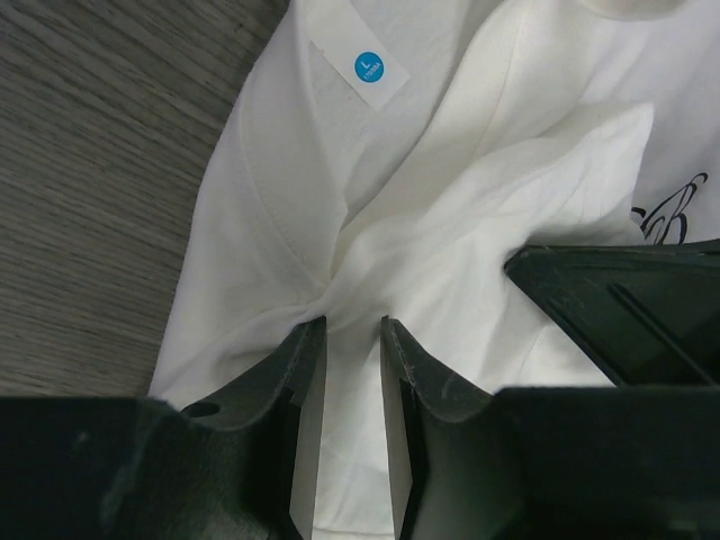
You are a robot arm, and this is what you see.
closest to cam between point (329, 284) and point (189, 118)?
point (189, 118)

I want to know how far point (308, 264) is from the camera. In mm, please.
141

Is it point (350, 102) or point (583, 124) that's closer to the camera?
point (350, 102)

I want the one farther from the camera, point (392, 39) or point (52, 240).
point (392, 39)

